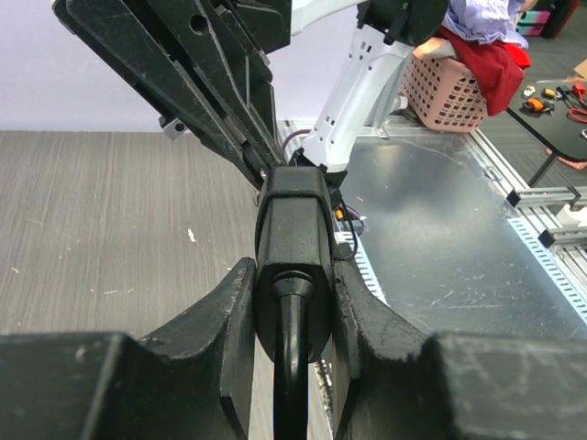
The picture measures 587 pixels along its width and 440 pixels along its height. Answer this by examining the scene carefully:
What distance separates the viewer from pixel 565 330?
63.5 cm

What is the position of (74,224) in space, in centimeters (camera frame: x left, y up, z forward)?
(34.5, -0.6, 62.5)

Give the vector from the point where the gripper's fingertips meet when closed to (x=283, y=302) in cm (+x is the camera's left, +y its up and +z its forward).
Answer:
(0.1, -0.4, -4.3)

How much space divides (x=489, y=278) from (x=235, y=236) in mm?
446

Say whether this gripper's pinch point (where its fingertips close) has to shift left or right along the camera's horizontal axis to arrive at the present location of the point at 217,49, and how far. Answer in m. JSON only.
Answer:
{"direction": "left", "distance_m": 0.034}

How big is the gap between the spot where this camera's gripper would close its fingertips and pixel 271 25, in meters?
0.233

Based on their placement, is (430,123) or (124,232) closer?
(124,232)

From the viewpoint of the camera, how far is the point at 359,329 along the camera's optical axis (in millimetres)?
82

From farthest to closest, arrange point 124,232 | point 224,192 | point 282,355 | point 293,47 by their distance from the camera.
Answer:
point 293,47
point 224,192
point 124,232
point 282,355

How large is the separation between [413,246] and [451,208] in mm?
154

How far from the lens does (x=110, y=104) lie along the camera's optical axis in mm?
778

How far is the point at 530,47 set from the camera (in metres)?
3.682

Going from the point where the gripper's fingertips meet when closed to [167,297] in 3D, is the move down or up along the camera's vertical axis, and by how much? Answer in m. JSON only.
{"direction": "down", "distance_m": 0.092}

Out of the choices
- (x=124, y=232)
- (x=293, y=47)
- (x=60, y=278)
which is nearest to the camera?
(x=60, y=278)

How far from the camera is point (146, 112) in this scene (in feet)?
2.640

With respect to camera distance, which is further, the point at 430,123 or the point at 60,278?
the point at 430,123

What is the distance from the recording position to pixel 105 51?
0.193 m

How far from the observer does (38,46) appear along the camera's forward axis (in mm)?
676

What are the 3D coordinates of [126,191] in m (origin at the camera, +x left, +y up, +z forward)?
(0.291, 0.050, 0.692)

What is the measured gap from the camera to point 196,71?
7.38 inches

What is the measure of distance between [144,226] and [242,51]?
484 millimetres

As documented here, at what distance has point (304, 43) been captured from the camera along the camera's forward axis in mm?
779

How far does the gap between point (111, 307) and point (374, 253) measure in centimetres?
42.0

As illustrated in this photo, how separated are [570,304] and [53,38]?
3.268 ft

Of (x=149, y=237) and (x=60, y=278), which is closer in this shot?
(x=60, y=278)

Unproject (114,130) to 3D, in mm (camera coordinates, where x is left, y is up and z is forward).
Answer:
(367, 183, 813)

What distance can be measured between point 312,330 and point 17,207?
682 mm
